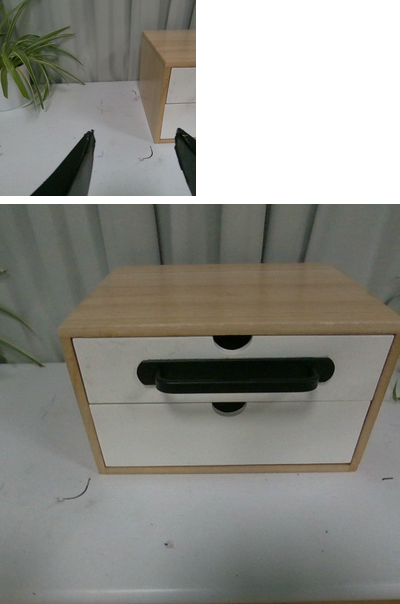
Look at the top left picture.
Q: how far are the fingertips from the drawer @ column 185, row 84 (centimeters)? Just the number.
26.5
